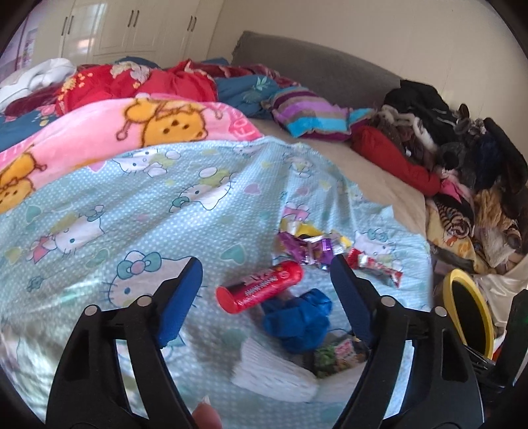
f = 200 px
Question: Grasp planning: width of the red tube at pixel (260,285)? Reply in plain English.
Answer: The true width of the red tube at pixel (260,285) is 27 mm.

Question: Need the closer of the red tube at pixel (260,285) and the blue blanket at pixel (131,211) to the camera. Reply in plain English.
Answer: Of the red tube at pixel (260,285) and the blue blanket at pixel (131,211), nearest the camera position is the red tube.

